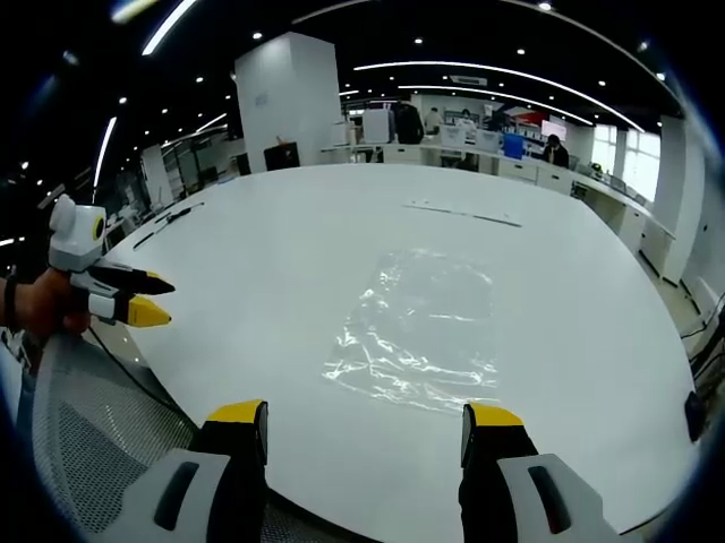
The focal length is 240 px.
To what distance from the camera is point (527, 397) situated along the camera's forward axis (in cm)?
17.2

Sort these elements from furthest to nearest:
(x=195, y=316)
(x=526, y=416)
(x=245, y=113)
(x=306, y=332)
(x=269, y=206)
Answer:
(x=245, y=113)
(x=269, y=206)
(x=195, y=316)
(x=306, y=332)
(x=526, y=416)

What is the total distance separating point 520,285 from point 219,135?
558.1 cm

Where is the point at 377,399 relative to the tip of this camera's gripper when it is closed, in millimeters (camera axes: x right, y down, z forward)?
(2, 44, 68)

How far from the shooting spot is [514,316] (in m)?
0.254

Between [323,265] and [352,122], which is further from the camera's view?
[352,122]

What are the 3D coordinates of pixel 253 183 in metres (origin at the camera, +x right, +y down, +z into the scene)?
(-0.577, -0.549, 1.073)

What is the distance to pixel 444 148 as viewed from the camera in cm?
183.7

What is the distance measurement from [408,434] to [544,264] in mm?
371

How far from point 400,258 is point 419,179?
22.29 inches

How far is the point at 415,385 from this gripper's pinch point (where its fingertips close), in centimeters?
9.1

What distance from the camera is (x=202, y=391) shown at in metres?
0.200

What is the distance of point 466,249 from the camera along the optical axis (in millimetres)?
384

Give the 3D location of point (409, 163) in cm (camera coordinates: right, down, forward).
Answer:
(44.0, -118.9, 202.2)

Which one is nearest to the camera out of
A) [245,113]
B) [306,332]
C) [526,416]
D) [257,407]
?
[257,407]

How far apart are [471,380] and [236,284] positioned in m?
0.361

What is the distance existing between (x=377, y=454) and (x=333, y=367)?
0.320ft

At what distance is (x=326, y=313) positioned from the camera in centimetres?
28.8

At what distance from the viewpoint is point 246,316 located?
0.293m

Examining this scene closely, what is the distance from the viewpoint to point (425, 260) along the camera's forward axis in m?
0.362

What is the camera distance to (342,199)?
2.088 ft

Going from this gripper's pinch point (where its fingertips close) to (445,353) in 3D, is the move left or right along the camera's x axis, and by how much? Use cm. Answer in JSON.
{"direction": "right", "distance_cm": 7.3}

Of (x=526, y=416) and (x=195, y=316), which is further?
(x=195, y=316)

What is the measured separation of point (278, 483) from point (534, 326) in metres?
0.316

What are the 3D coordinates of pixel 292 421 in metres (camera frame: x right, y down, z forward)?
(-0.062, 0.118, 0.182)

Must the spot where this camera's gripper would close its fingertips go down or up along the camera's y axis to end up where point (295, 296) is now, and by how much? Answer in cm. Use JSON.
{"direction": "up", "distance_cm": 4.3}

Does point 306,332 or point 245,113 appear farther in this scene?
point 245,113
